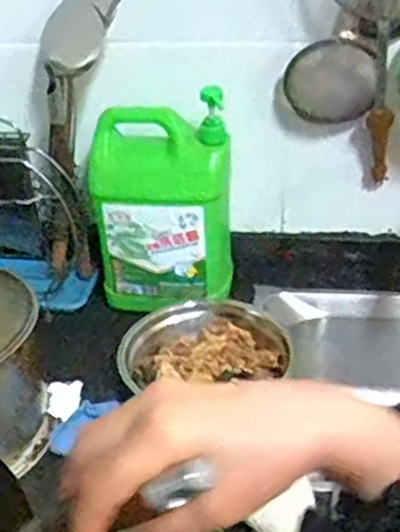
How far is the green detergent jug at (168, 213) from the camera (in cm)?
97.8
